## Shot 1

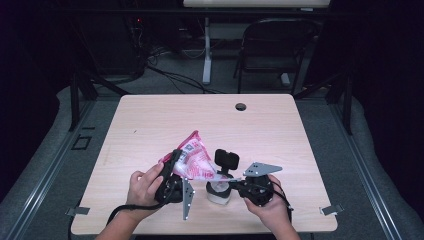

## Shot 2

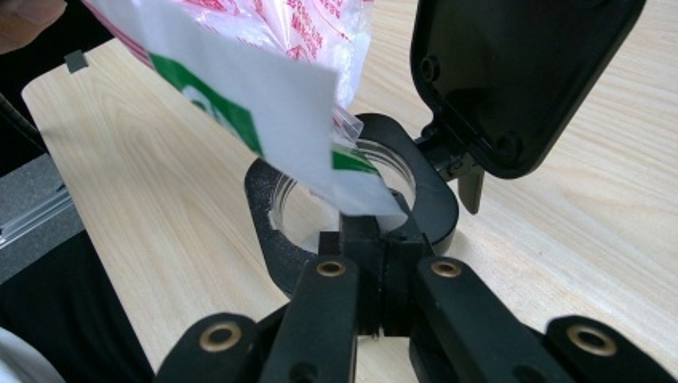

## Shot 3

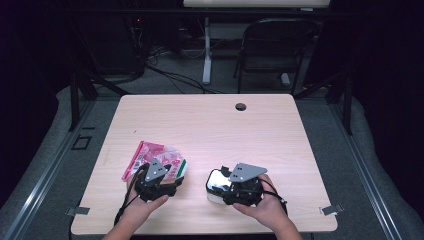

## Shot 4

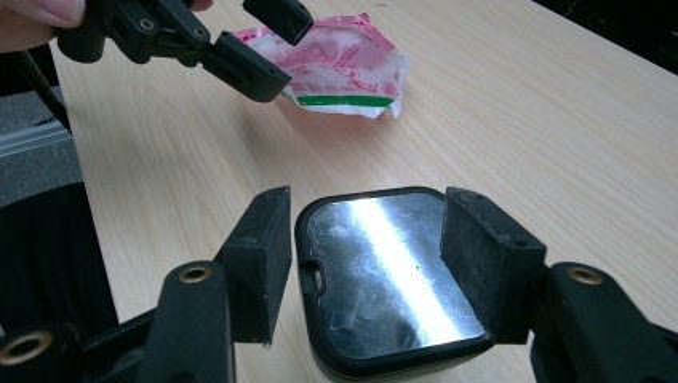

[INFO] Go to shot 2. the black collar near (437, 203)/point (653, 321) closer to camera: black collar near (437, 203)
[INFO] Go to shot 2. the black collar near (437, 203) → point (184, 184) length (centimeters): 21
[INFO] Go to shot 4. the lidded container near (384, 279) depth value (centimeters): 14
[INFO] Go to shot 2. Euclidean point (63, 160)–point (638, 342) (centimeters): 43
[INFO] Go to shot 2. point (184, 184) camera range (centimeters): 27
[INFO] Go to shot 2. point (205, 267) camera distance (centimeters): 22
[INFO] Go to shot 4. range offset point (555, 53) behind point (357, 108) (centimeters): 18
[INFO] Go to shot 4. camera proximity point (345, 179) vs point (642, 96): point (345, 179)
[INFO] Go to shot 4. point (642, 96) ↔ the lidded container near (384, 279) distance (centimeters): 41
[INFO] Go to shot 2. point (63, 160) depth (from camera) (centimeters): 31
